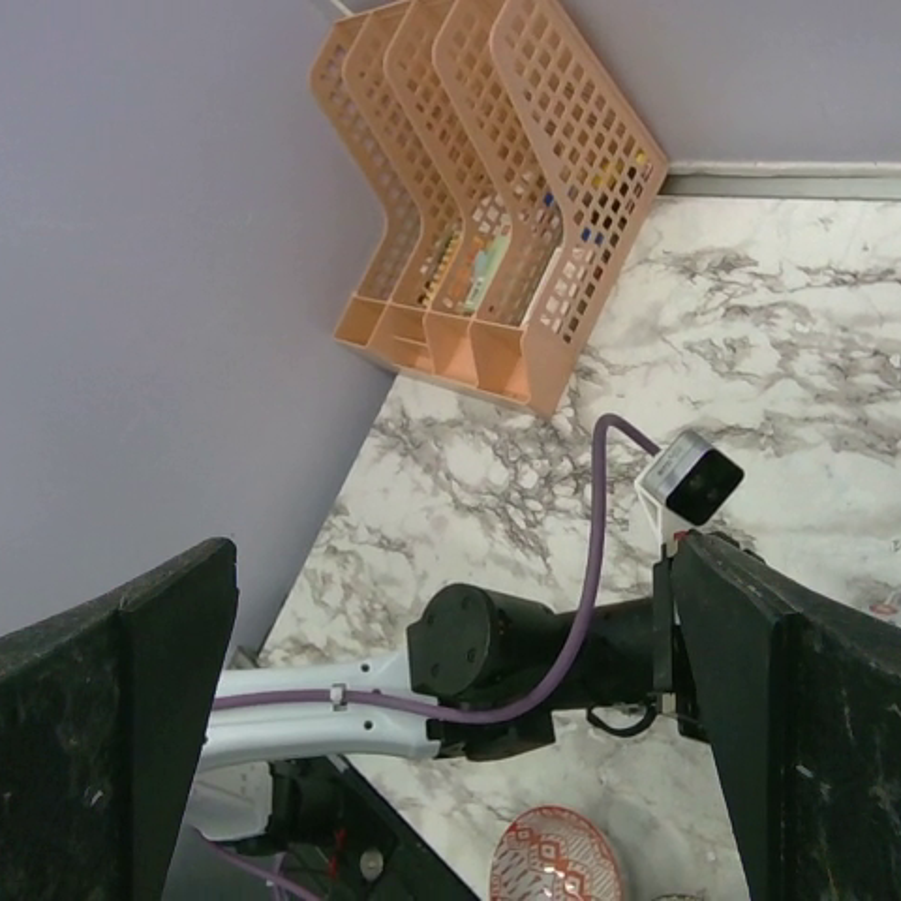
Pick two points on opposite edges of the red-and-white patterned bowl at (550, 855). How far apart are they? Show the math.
True size ≈ 9.4 cm
Opposite edges: (496, 853), (612, 853)
Size in the image = 612 − 496 = 116 px
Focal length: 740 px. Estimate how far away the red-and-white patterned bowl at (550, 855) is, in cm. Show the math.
Depth = focal length × true size / size in the image = 740 × 9.4 / 116 = 60.0 cm
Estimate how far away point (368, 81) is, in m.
0.79
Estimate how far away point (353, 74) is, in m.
0.78
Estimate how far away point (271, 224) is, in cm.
86.8
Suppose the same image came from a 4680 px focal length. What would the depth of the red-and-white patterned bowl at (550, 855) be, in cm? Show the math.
Depth = focal length × true size / size in the image = 4680 × 9.4 / 116 = 379.2 cm
